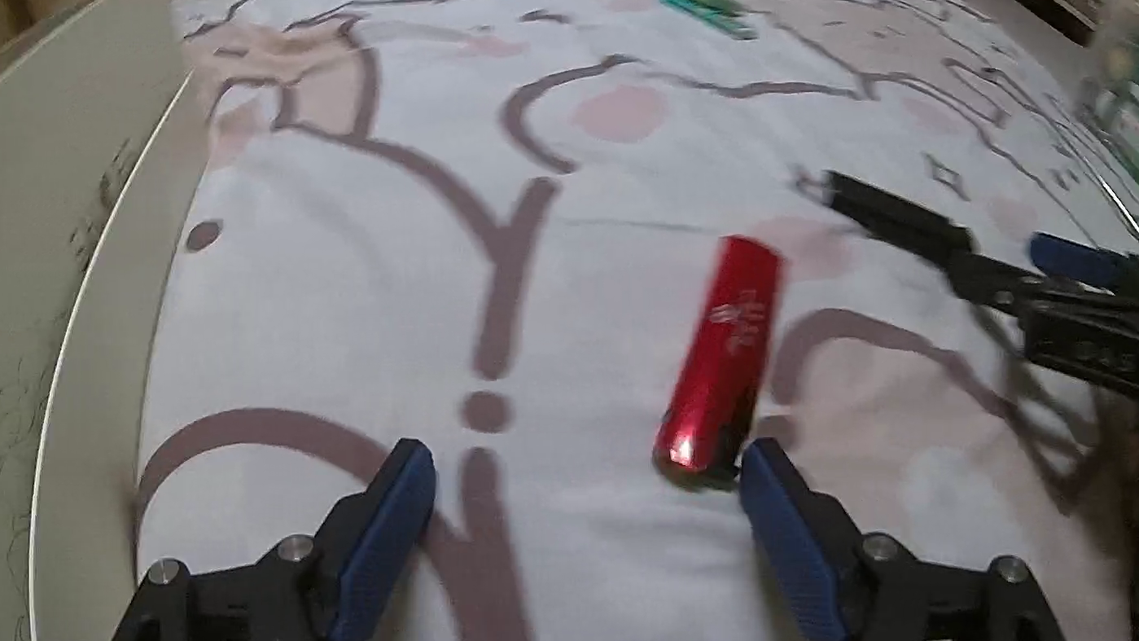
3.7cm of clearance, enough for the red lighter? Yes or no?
yes

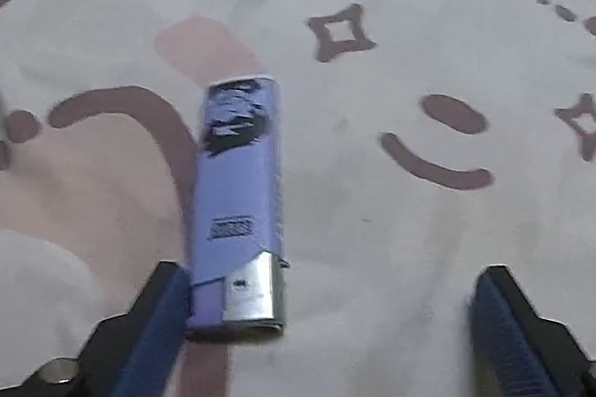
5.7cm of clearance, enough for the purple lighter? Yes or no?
yes

